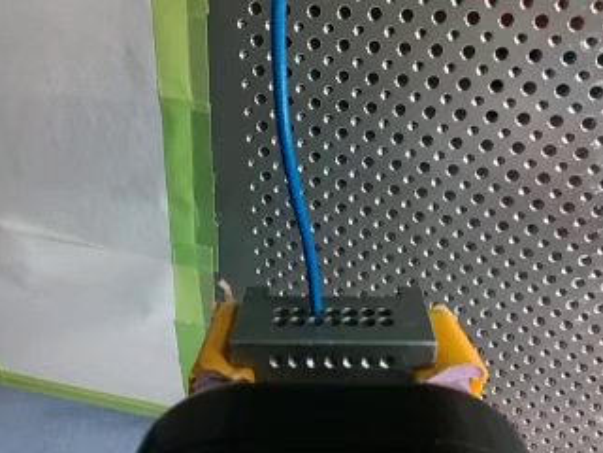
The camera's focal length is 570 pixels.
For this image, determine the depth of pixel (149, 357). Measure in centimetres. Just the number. 58.7
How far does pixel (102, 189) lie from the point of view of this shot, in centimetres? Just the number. 50.2
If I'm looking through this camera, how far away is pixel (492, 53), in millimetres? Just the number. 355
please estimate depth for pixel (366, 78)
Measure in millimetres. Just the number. 385
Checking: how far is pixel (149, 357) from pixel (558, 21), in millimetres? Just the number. 473
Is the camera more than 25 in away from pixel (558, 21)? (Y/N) N
